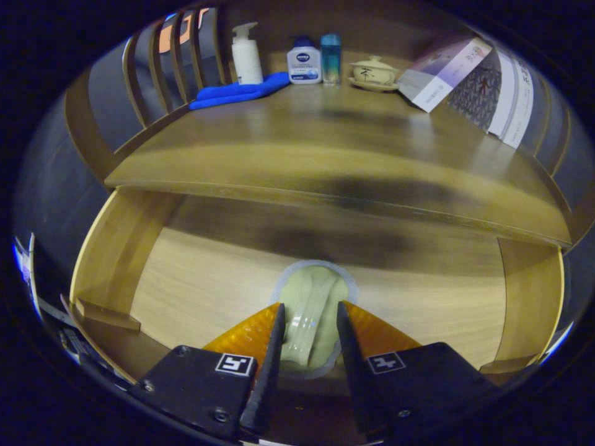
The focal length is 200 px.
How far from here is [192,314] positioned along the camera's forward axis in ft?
0.572

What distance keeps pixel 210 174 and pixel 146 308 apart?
0.684 ft

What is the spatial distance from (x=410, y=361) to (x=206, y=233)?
24.8cm

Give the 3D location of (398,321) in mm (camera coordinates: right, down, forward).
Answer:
(94, 107, 153)

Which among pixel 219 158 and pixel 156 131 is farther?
pixel 156 131

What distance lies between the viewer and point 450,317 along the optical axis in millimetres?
143

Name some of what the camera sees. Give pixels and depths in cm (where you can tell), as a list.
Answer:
- countertop (304, 148): 13.3 cm
- NIVEA bottle (304, 62)

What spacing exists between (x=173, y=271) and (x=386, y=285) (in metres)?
0.240

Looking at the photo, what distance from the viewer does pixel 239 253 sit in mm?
216

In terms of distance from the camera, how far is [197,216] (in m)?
0.255

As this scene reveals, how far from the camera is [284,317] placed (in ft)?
0.430

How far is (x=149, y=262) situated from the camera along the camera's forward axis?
21.6 cm

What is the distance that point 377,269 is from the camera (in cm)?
18.8

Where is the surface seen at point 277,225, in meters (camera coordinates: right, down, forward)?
(-0.023, 0.003, 0.235)

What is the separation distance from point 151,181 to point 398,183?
0.184 metres

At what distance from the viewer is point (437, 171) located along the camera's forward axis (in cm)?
11.0

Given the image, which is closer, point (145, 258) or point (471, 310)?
point (471, 310)

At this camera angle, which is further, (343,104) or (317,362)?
(343,104)
